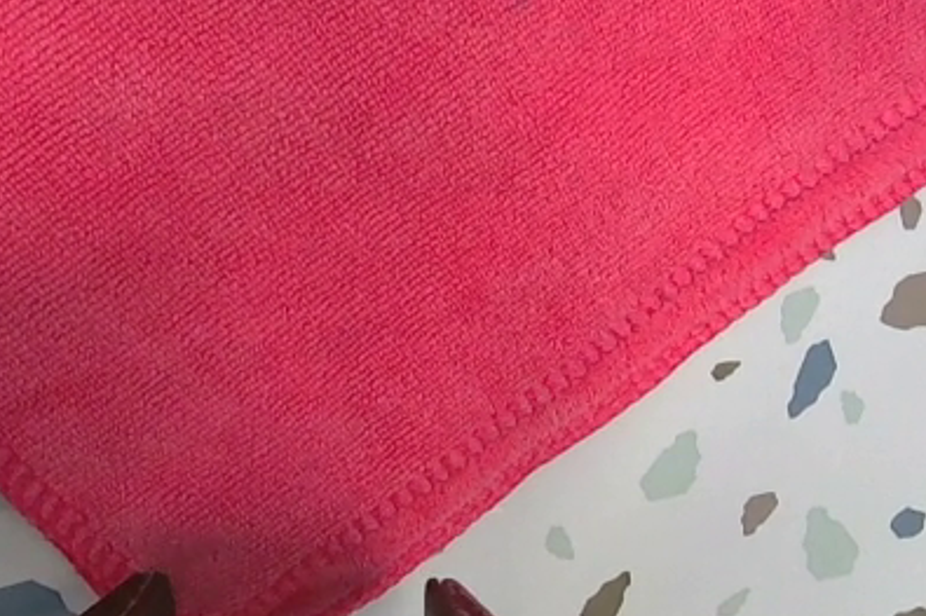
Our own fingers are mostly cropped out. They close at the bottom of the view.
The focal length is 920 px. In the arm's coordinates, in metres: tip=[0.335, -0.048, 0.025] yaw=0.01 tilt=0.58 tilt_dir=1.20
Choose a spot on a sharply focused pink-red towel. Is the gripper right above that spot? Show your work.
Sharply focused pink-red towel: at (254, 207)
Where the gripper would land: (282, 565)
Offset right in the image ≈ -0.003 m
Offset up in the image ≈ 0.060 m
Image right, in the arm's axes = (cos(yaw), sin(yaw)) = (cos(0.01), sin(0.01)) = (1.000, 0.010)
Image up, in the arm's axes = (-sin(yaw), cos(yaw)) = (-0.010, 1.000)
Move = offset right × image right + offset up × image up = -0.003 × (1.000, 0.010) + 0.060 × (-0.010, 1.000) = (-0.004, 0.060) m
Goal = tip + move = (0.335, -0.048) + (-0.004, 0.060) = (0.331, 0.012) m
Length of the move = √((-0.004)² + 0.060²) = 0.060 m
Lined up (within 0.02 m)? 0.060 ≥ 0.02, so no
